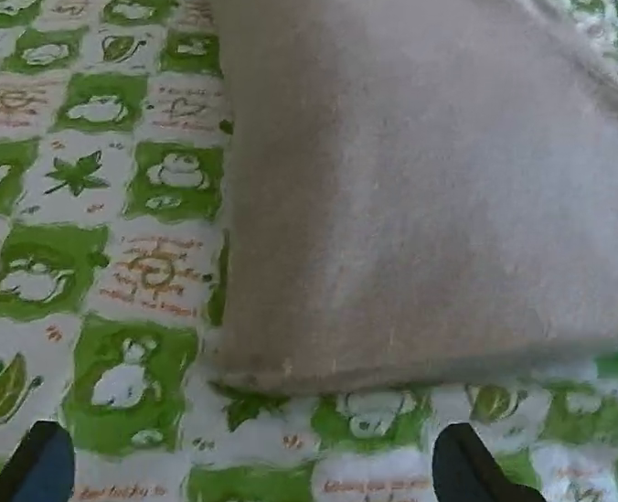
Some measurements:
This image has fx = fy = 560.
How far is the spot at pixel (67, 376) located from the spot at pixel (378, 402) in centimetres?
9.8 cm
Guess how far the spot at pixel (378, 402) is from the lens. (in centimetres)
17.4 cm
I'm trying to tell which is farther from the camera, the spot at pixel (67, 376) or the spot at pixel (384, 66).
the spot at pixel (384, 66)
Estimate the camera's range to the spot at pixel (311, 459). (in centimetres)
16.3 cm
